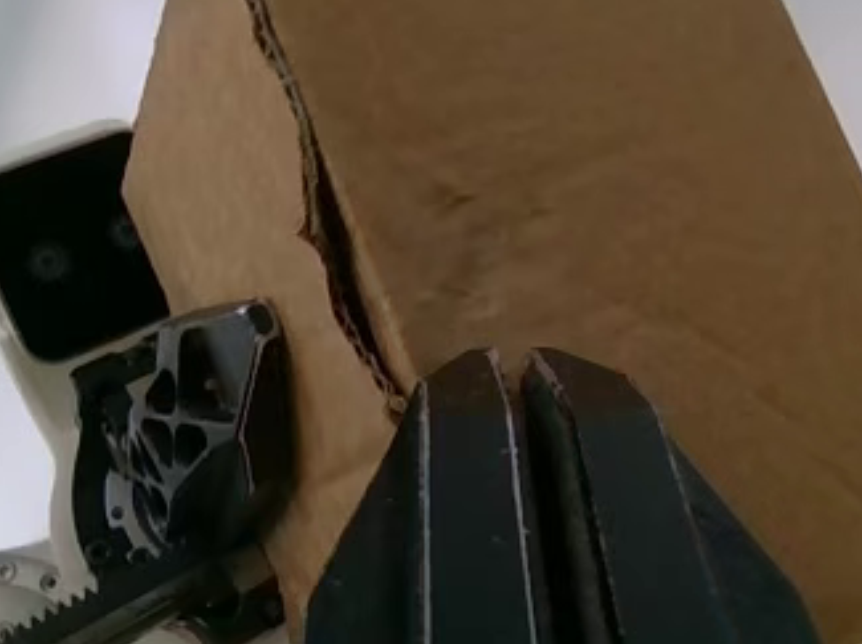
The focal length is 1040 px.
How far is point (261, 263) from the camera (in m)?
0.13
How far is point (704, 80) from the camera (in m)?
0.13
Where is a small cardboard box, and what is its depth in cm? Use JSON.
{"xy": [484, 91], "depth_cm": 11.5}
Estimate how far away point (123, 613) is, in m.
0.15
